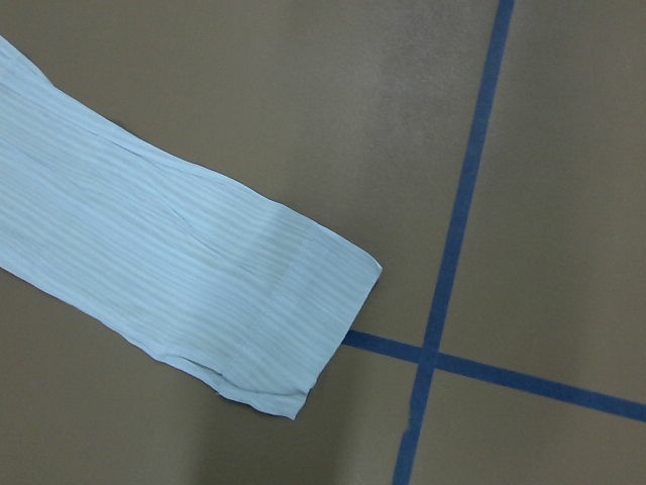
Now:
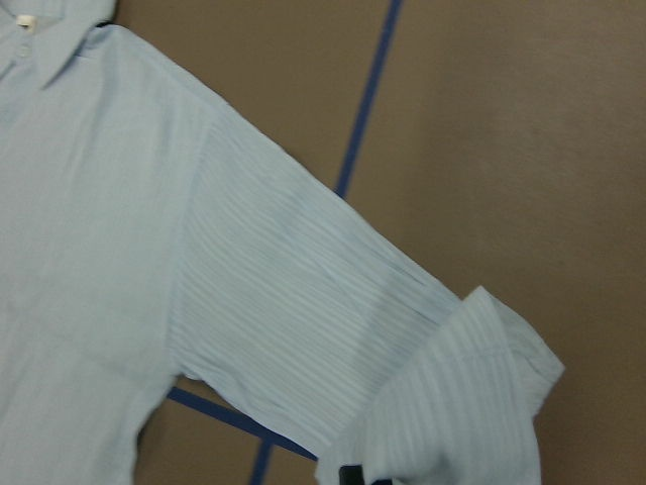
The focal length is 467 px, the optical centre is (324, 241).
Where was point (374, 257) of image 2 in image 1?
out of view
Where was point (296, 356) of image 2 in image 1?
out of view
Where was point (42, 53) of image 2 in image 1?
out of view
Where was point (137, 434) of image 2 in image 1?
out of view
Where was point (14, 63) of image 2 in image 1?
out of view
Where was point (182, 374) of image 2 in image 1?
out of view
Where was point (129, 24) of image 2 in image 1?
out of view
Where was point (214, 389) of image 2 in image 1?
out of view
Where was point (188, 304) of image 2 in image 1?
out of view
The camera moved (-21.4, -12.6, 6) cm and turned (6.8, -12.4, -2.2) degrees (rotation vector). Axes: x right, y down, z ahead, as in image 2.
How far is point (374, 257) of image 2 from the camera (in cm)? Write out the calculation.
In image 1: out of view, so can't triangulate
Depth by eye ≈ 33.3 cm
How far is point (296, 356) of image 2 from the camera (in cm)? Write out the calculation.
In image 1: out of view, so can't triangulate
Depth by eye ≈ 33.1 cm
